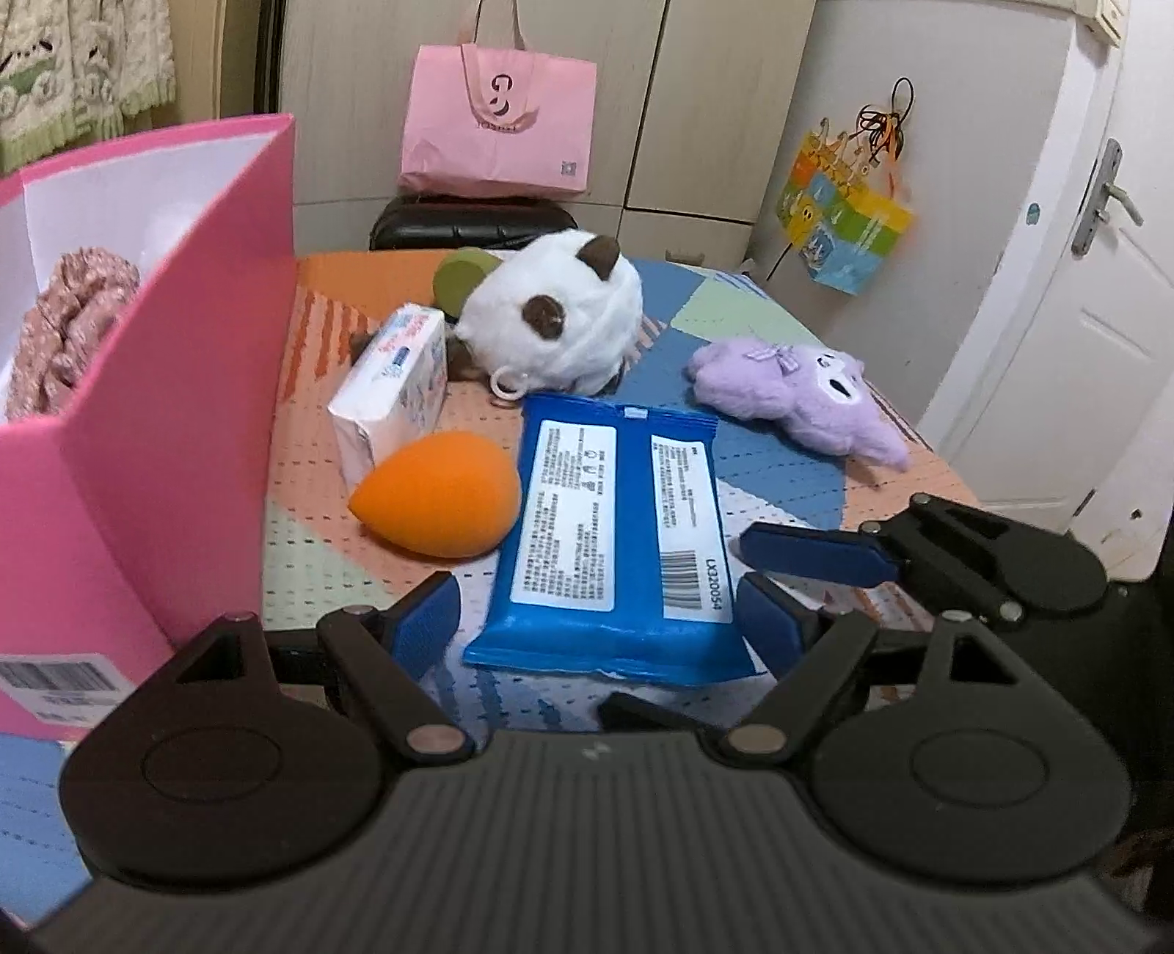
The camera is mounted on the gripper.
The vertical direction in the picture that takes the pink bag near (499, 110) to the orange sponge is down.
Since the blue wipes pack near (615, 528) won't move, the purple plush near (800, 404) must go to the left in the image to meet it.
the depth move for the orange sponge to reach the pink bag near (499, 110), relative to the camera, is farther
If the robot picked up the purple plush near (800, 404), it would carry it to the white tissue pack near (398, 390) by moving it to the left in the frame.
